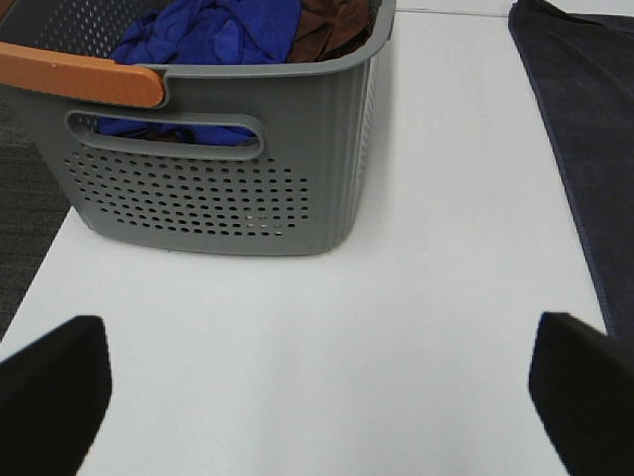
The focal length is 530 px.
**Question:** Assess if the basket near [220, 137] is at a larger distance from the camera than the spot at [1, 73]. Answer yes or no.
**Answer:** yes

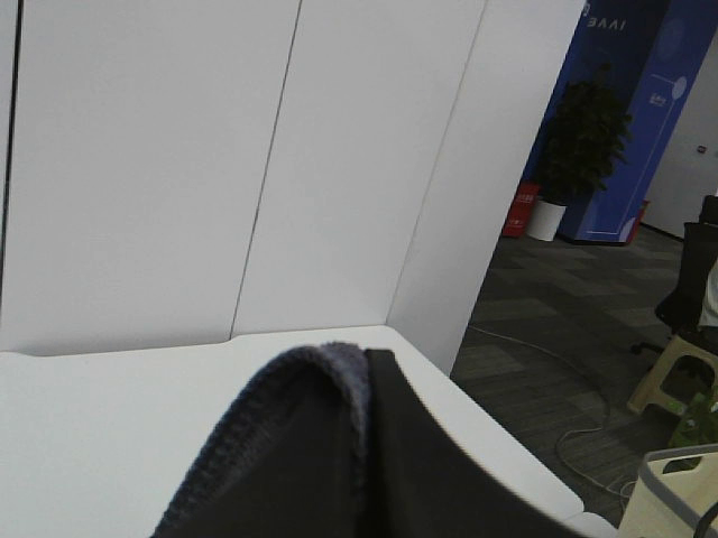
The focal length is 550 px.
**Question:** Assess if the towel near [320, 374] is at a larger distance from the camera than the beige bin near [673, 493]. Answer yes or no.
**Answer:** no

